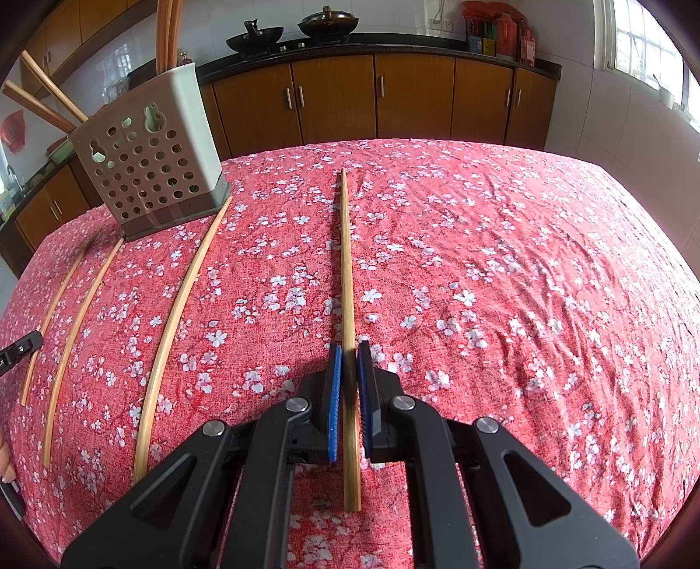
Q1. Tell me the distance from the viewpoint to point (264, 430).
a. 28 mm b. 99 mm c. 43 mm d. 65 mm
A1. d

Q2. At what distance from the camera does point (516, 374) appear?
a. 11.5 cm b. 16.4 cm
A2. a

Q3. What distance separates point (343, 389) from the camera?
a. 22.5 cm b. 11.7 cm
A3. b

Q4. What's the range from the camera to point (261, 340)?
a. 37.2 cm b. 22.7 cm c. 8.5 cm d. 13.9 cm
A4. d

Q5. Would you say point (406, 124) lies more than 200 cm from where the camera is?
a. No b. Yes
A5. a

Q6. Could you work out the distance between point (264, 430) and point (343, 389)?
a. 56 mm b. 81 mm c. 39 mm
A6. a

